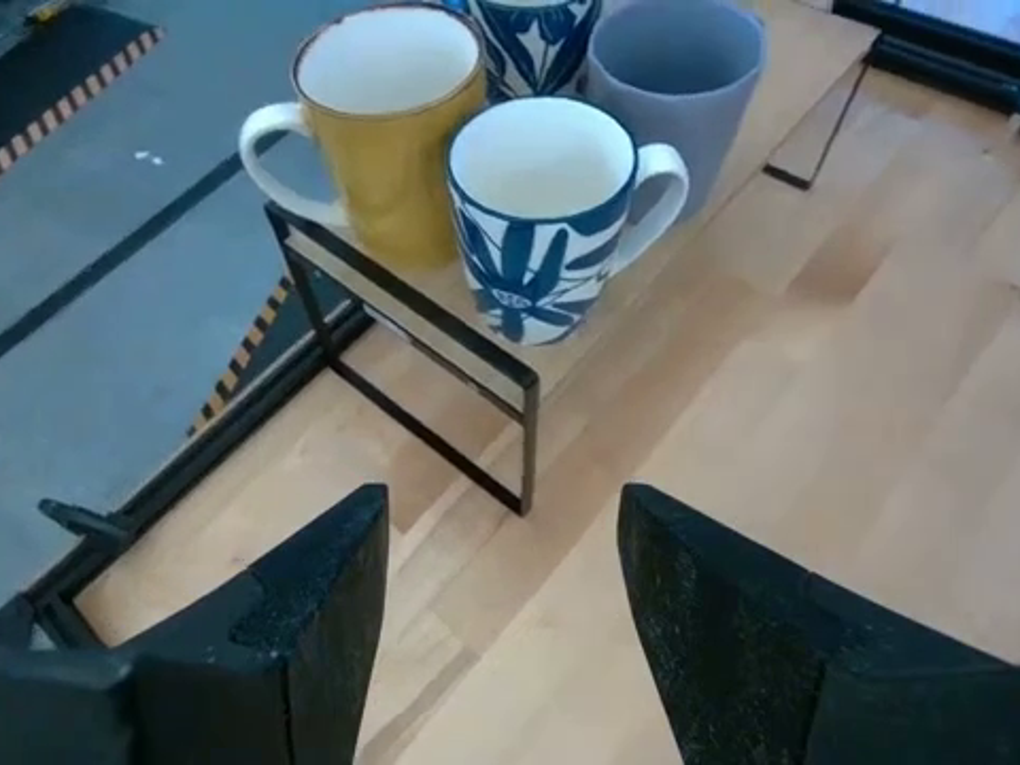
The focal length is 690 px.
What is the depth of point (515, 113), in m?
0.32
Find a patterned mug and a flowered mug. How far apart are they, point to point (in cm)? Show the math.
Patterned mug: pixel (523, 41), depth: about 42.3 cm
Flowered mug: pixel (547, 160), depth: about 30.4 cm
Offset in the image plane: about 11.4 cm
Depth offset = 42.3 - 30.4 = 11.9 cm
Total distance = sqrt(offset in the image plane^2 + depth offset^2) = sqrt(11.4^2 + 11.9^2) = 16.5 cm
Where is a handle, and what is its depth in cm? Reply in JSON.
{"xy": [277, 117], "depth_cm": 34.4}
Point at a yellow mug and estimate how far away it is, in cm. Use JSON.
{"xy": [385, 73], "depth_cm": 33.9}
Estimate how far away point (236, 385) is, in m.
1.54
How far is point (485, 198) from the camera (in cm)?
29.9
